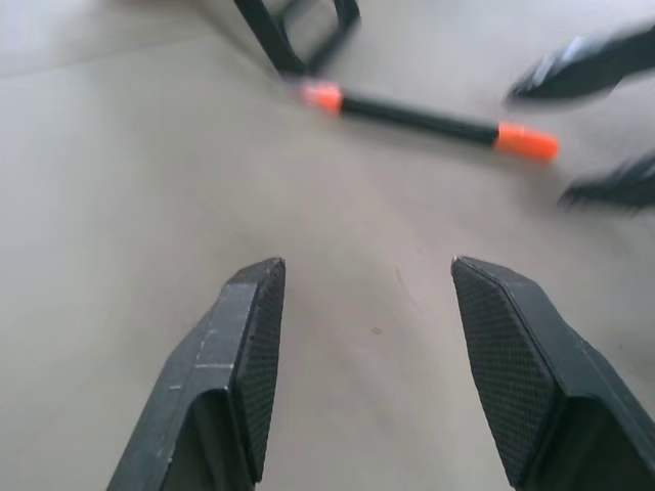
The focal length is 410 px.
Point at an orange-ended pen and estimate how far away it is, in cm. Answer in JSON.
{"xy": [508, 138], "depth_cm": 19.5}
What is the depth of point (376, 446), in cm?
11.3
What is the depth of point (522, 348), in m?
0.066
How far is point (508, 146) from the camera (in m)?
0.196
